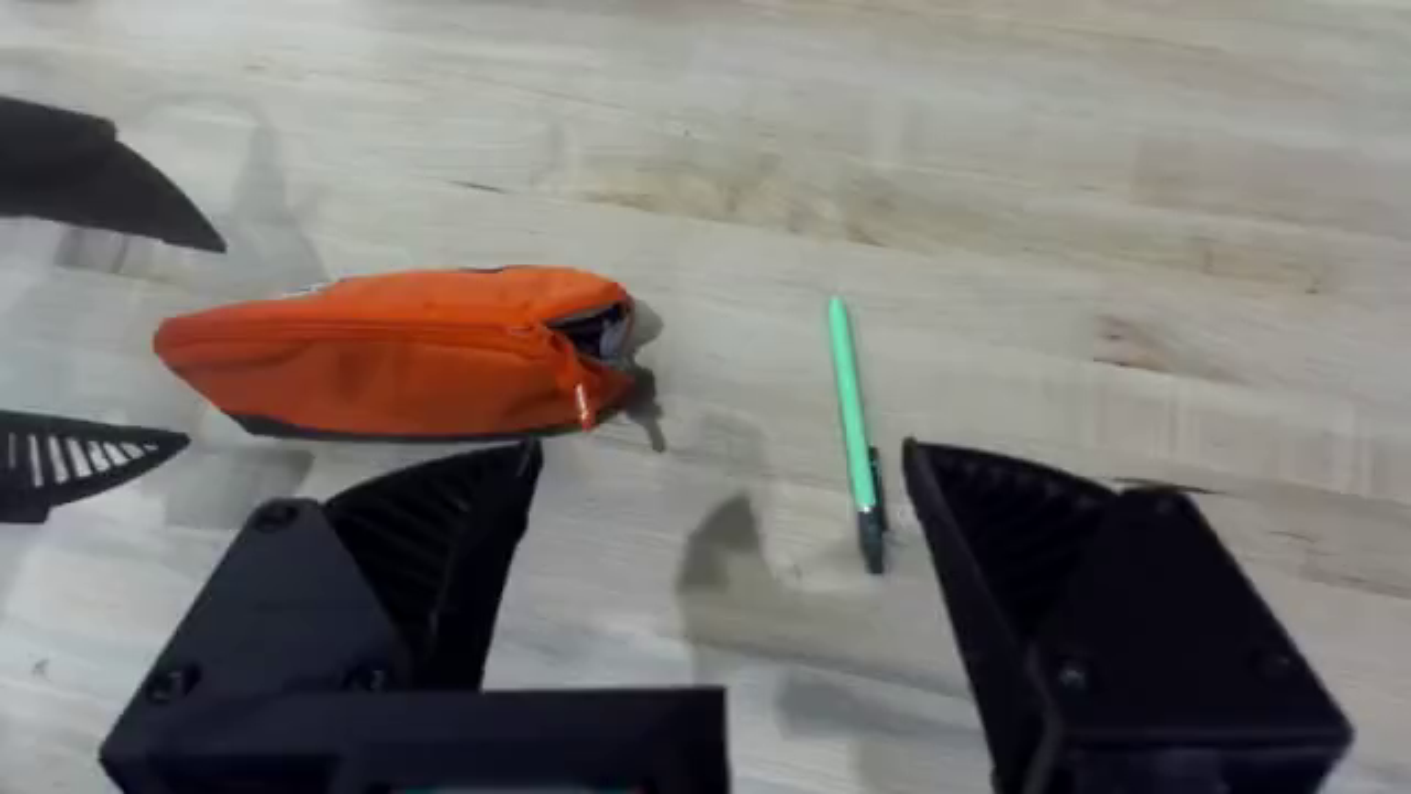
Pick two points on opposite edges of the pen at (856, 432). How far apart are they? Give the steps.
Physical span ≈ 14.6 cm
Endpoints: (837, 298), (878, 575)
Span in the image = √((878 − 837)² + (575 − 298)²) = 280 px
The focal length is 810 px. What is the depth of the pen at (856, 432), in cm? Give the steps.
Depth = focal length × physical span ÷ span in the image = 810 × 14.6 ÷ 280 = 42.2 cm
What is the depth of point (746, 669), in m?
0.41
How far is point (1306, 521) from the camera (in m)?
0.40
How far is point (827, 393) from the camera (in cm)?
43.1
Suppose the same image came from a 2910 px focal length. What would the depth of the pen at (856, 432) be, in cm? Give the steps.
Depth = focal length × physical span ÷ span in the image = 2910 × 14.6 ÷ 280 = 151.7 cm
